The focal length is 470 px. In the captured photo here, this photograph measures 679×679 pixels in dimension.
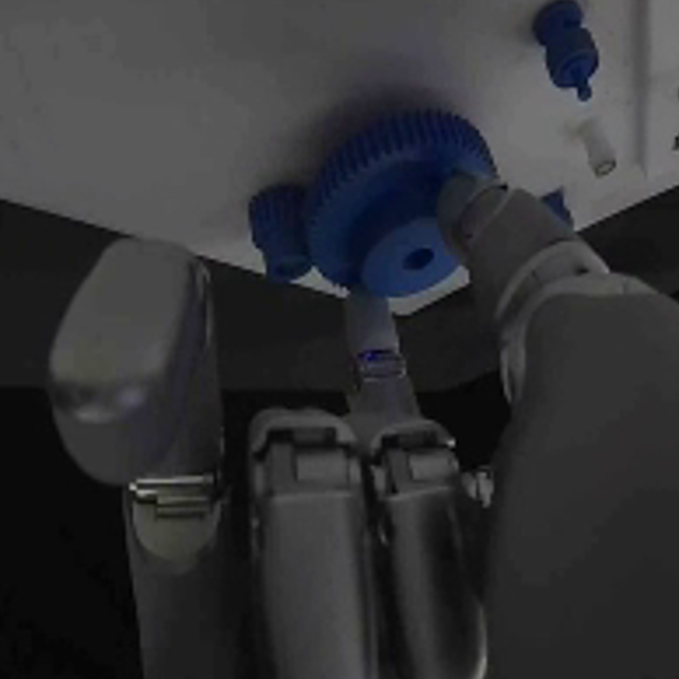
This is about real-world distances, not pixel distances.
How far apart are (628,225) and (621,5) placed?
18.6 cm

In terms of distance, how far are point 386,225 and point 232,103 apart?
5.3 centimetres

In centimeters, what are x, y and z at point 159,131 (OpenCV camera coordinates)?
(-4.9, -4.2, 11.8)

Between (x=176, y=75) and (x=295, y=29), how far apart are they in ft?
0.09

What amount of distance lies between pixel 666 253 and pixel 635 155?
0.708 ft

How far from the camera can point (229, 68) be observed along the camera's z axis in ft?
0.35

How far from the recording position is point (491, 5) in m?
0.10

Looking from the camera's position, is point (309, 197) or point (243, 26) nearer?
point (243, 26)

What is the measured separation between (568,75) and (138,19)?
0.327 ft

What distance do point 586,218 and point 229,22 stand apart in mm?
207

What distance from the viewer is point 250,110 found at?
0.396 feet

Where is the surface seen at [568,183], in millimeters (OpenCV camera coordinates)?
(100, -58, 189)

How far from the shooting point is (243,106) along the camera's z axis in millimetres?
119

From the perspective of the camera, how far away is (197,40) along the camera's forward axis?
9.7 centimetres

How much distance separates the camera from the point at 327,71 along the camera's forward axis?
0.375 ft

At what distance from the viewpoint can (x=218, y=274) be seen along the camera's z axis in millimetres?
197

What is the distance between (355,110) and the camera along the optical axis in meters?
0.13

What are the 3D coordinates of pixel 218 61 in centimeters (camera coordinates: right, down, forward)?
(-3.0, -5.1, 10.4)

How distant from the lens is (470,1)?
100 mm

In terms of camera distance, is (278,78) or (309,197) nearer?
(278,78)
